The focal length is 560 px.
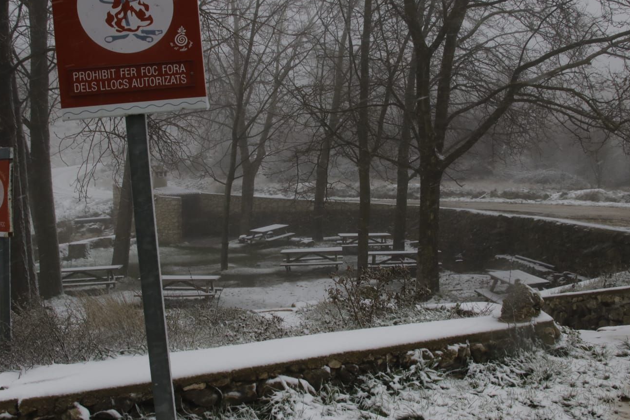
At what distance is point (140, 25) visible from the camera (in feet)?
8.78

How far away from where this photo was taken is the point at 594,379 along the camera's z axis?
12.4 ft

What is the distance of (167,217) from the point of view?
968 inches

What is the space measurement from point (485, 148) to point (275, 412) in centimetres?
1314

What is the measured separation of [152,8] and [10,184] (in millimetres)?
2854

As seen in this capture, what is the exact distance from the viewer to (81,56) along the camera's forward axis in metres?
2.63

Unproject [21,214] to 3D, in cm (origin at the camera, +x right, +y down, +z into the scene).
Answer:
(-447, 5, 874)

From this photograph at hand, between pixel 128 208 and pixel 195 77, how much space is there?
43.1 ft

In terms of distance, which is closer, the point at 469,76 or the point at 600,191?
the point at 469,76

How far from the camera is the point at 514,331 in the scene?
422 centimetres

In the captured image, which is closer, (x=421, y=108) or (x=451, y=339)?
(x=451, y=339)

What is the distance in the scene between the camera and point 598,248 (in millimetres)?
12421

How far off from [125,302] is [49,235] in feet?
18.2

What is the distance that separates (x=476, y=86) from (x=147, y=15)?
726cm

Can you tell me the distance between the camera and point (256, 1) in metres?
16.7

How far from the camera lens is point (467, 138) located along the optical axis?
8967 millimetres

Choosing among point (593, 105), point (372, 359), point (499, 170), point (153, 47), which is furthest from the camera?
point (499, 170)

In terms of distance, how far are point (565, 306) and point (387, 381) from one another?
4.38 meters

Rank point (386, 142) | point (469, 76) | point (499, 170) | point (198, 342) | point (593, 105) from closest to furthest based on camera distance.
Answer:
point (198, 342) < point (593, 105) < point (469, 76) < point (386, 142) < point (499, 170)

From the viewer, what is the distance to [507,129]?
10056mm

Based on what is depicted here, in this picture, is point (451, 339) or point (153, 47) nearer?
point (153, 47)

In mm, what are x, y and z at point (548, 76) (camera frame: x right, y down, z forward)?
(3343, -1914, 7720)

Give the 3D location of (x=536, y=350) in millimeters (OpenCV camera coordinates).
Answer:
(1695, 1073, 4235)
